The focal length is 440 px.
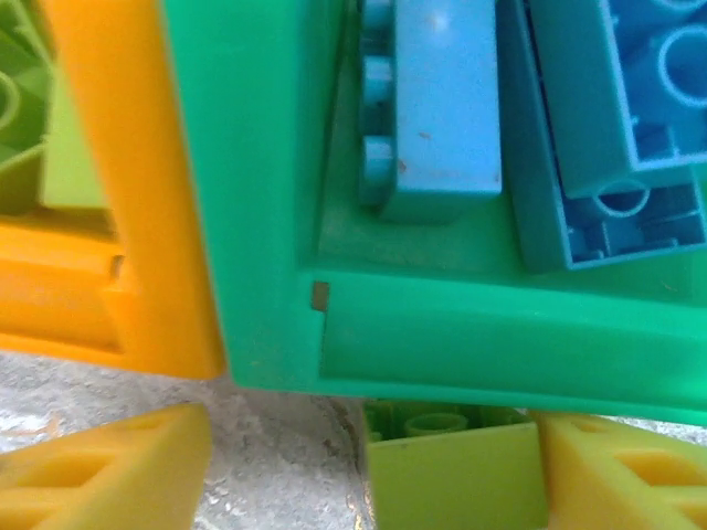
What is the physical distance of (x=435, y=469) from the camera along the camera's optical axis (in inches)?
3.02

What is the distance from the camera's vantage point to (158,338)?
2.64 inches

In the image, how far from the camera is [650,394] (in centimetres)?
7.4

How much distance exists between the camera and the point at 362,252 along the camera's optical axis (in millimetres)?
102

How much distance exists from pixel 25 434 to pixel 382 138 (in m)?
0.11

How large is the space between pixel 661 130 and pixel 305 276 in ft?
0.21

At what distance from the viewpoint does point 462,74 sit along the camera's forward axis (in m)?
0.08

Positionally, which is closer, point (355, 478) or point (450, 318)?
point (450, 318)

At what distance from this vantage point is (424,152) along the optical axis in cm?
7.7

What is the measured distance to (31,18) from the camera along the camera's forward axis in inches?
3.32

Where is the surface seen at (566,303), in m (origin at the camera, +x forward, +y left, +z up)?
(0.067, -0.032, -0.006)

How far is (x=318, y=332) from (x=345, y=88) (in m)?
0.07

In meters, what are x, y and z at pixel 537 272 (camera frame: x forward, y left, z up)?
(0.097, -0.040, -0.001)

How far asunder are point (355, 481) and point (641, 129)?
0.319ft

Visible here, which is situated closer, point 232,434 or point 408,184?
point 408,184

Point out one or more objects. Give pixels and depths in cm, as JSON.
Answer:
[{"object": "lime brick", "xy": [453, 480], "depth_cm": 7.7}]

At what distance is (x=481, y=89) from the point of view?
0.258 feet

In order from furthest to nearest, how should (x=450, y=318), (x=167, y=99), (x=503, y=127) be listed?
(x=503, y=127), (x=450, y=318), (x=167, y=99)
